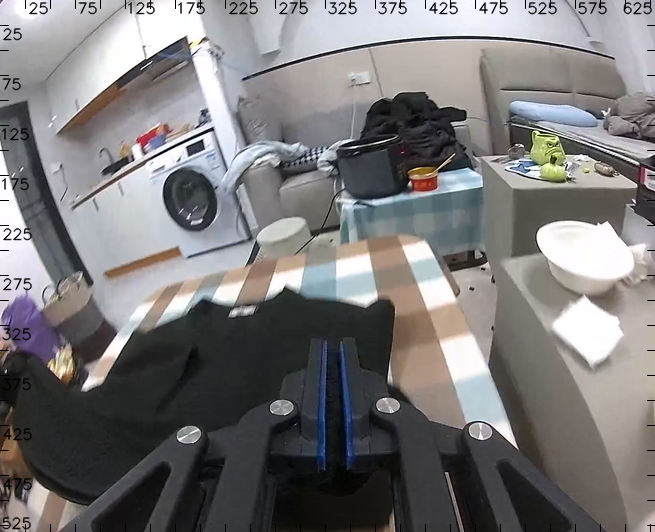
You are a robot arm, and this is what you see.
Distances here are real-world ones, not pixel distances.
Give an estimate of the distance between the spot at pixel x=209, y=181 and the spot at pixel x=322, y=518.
2.27 metres
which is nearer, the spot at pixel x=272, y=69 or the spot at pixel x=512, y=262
the spot at pixel x=512, y=262
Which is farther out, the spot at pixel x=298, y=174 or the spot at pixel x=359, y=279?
the spot at pixel x=298, y=174
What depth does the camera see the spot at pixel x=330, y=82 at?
2.38 metres
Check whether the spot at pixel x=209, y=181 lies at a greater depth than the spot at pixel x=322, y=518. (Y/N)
Y
